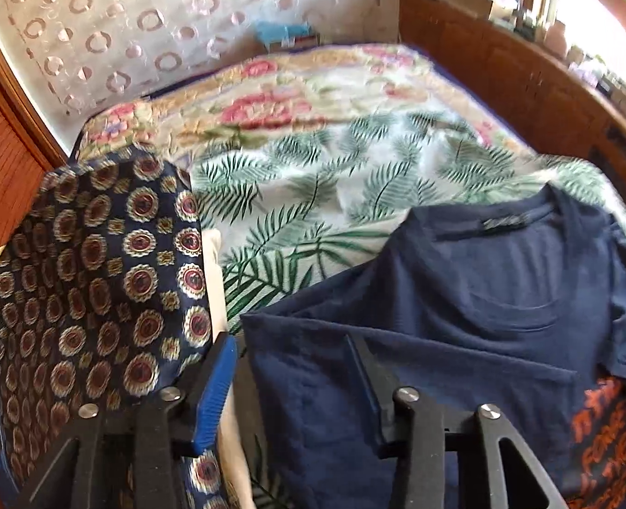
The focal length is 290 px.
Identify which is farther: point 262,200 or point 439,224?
point 262,200

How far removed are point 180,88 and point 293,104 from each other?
48.3cm

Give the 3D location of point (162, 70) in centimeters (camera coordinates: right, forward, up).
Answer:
(-82.7, 121.8, 107.8)

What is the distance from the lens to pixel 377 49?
97.5cm

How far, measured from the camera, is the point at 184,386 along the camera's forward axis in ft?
0.242

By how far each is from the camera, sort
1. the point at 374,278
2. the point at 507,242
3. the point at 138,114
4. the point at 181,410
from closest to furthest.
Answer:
the point at 181,410 → the point at 374,278 → the point at 507,242 → the point at 138,114

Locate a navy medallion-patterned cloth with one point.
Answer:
(102, 293)

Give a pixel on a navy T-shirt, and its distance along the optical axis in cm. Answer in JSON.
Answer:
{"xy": [472, 321], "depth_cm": 14.8}

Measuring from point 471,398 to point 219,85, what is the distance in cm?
104.9

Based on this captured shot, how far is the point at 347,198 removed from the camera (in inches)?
15.46

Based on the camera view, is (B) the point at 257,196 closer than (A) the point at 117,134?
Yes

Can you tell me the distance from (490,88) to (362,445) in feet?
5.402

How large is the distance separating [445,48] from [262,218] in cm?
166.7

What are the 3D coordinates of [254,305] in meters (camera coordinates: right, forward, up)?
(-0.034, 0.166, -0.030)

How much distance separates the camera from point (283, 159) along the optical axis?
561mm

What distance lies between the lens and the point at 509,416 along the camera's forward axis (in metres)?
0.118

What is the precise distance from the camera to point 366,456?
112mm

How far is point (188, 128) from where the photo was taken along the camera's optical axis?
2.331 feet

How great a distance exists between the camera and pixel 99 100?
115.3cm
